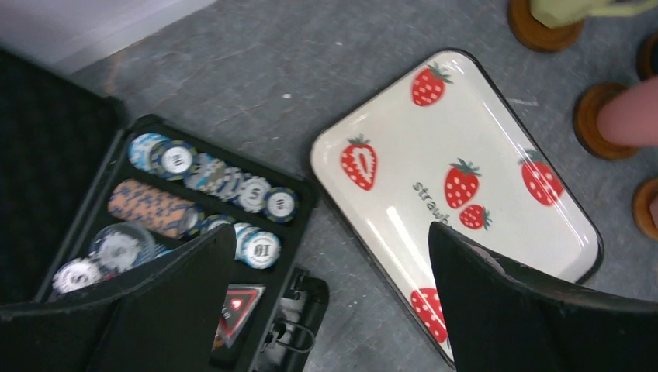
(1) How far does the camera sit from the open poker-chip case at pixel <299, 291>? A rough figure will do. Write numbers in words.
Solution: three hundred sixty-two millimetres
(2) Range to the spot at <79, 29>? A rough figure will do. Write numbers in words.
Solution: three hundred sixty-two millimetres
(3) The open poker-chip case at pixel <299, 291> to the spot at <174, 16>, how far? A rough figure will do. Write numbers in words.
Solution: three hundred sixty-two millimetres
